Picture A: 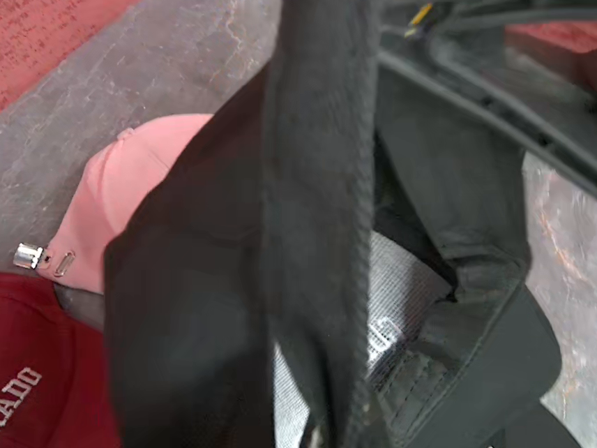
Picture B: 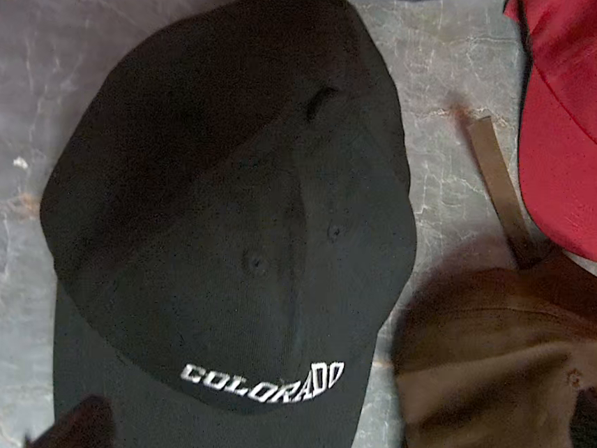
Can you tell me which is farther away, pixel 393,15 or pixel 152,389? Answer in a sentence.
The more distant is pixel 393,15.
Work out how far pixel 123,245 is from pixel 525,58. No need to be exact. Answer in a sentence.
That's roughly 33cm.
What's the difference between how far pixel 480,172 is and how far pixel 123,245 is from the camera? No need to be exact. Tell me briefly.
About 15cm.
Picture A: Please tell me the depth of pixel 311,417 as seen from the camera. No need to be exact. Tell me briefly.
About 9cm.
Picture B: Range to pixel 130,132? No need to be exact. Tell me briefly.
Maybe 20cm.
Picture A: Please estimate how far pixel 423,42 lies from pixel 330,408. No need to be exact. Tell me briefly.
Somewhere around 7cm.
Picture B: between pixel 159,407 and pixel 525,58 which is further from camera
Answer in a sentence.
That would be pixel 525,58.
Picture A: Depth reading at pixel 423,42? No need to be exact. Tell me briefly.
Approximately 9cm.
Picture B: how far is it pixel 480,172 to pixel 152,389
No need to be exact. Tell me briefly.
Best guess: 25cm.
